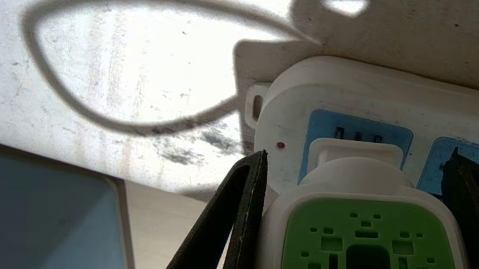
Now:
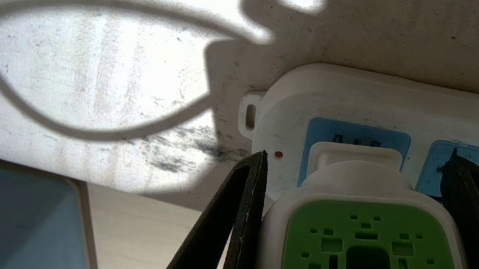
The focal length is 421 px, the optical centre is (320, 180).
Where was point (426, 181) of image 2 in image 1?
[428, 179]
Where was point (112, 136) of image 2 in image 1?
[125, 128]
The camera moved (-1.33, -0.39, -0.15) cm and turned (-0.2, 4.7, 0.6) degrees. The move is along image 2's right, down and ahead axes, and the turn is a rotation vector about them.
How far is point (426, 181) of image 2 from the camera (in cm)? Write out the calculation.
Same point in image 1: (428, 179)
Lens distortion: small
Without the rotation = (428, 179) rotated by (0.2, -4.7, -0.6) degrees = (392, 177)
Disparity in x = 392 - 426 = -34 px
Pixels from centre = 392 - 320 = 72 px
Depth = (focal length * move right - pixels from centre * move ahead) / disparity = (421 * (-1.33) - 72 * (-0.15)) / (-34) = (-559.93 - (-10.8)) / (-34) = -549.13 / (-34) = 16.2 cm
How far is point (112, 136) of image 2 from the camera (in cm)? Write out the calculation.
Same point in image 1: (125, 128)
Lens distortion: small
Without the rotation = (125, 128) rotated by (0.2, -4.7, -0.6) degrees = (81, 127)
Disparity in x = 81 - 112 = -31 px
Pixels from centre = 81 - 320 = -239 px
Depth = (focal length * move right - pixels from centre * move ahead) / disparity = (421 * (-1.33) - (-239) * (-0.15)) / (-31) = (-559.93 - 35.85) / (-31) = -595.78 / (-31) = 19.2 cm
